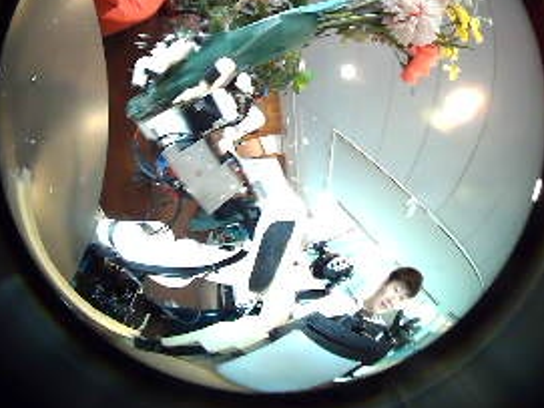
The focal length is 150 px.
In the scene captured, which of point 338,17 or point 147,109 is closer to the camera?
point 338,17

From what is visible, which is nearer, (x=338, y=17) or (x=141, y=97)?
(x=338, y=17)

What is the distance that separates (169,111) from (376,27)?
0.751 ft

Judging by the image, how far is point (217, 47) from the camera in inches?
2.80

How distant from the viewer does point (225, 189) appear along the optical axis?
13.7cm

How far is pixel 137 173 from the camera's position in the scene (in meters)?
0.279

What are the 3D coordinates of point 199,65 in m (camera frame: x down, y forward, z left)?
(-0.105, 0.081, 0.065)

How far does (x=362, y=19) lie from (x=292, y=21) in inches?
2.84

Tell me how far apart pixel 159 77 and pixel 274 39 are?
115 millimetres

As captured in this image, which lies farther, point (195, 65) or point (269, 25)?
point (195, 65)

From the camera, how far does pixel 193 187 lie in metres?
0.119

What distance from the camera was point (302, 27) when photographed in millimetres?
61

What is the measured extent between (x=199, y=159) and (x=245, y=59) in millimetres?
95

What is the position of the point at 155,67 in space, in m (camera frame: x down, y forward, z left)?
(-0.097, 0.071, 0.106)

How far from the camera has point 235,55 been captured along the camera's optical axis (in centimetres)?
7.8

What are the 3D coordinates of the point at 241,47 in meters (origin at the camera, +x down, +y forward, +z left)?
(-0.116, 0.072, 0.026)

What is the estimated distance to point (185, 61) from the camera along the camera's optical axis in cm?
8.1

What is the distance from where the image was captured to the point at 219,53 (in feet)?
0.245

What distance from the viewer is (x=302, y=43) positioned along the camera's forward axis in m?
0.077

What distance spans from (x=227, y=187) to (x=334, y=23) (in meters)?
0.181

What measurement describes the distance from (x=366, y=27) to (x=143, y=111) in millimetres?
249
